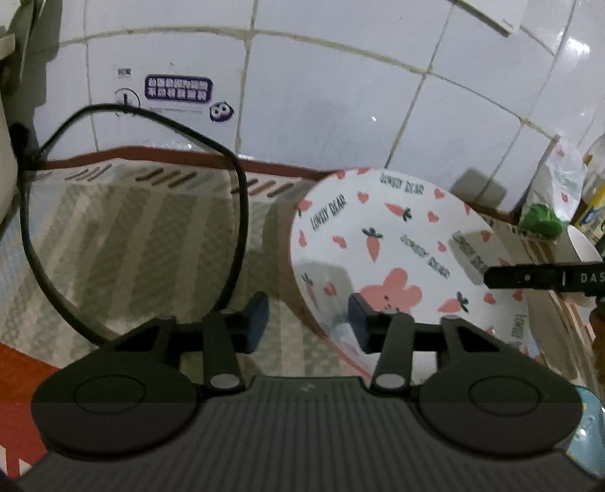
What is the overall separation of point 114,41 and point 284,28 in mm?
146

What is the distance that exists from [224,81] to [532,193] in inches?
16.29

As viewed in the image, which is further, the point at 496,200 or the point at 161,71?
the point at 496,200

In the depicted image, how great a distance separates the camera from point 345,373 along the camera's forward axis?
5.92 inches

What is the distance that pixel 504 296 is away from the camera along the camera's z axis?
0.19 metres

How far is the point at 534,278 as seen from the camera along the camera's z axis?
15.6 cm

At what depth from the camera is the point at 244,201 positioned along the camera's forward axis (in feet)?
0.66

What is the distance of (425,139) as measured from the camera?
258 millimetres

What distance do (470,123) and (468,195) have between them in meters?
0.11

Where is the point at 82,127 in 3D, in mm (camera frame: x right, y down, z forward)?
(-224, -107, 203)

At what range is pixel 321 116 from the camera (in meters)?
0.24

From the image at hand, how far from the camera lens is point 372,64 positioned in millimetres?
201

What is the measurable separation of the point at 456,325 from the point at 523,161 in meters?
0.33

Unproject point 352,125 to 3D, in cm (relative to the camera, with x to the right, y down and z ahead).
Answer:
(4.4, -9.9, 24.5)

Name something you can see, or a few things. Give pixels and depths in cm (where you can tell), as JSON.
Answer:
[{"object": "green bag knot", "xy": [543, 221], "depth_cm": 29.3}, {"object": "striped woven mat", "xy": [151, 235], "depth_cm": 18.0}, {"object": "looping black cable", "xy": [244, 212]}, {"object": "white tiled wall", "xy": [340, 95], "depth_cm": 22.2}, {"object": "tile", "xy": [318, 104], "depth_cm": 22.7}]

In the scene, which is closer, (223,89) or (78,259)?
(78,259)

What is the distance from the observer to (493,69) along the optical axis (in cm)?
19.3
